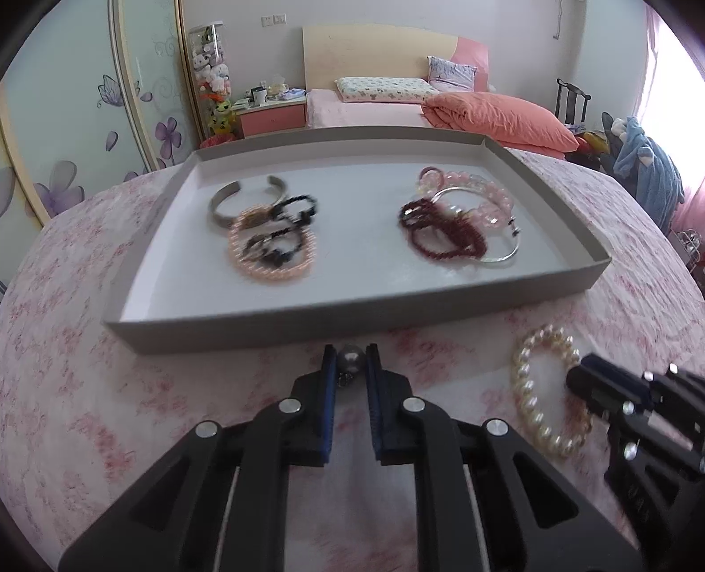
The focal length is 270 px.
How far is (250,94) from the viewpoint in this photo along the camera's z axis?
5.105 feet

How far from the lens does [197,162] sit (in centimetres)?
22.6

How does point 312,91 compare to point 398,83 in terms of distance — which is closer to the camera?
point 398,83

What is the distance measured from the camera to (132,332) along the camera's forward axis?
0.103 meters

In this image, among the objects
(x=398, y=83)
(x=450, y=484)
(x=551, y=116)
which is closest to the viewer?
(x=450, y=484)

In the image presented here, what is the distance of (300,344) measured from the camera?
0.133 meters

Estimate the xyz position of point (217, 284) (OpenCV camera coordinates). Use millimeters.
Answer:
(-85, -1, 156)

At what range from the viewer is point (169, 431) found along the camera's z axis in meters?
0.099

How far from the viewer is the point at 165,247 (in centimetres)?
17.3

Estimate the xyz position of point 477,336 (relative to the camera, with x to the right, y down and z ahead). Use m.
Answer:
(0.068, 0.027, 0.136)

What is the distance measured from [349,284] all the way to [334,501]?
0.374ft

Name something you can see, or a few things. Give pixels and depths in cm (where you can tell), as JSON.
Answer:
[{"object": "orange duvet", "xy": [499, 117], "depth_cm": 86.0}, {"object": "pearl earring", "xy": [350, 357], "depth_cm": 12.1}, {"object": "pink bead bracelet", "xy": [482, 189]}, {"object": "grey tray", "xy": [352, 315], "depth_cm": 11.6}, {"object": "pink pearl bracelet", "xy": [271, 273]}, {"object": "silver cuff", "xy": [226, 193], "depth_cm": 21.3}]

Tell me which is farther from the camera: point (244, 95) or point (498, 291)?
point (244, 95)

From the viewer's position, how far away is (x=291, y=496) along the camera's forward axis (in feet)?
0.287

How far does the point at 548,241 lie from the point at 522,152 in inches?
9.09

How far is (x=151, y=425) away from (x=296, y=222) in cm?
15.4

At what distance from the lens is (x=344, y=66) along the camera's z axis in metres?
1.499

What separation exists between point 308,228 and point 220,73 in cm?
200.0
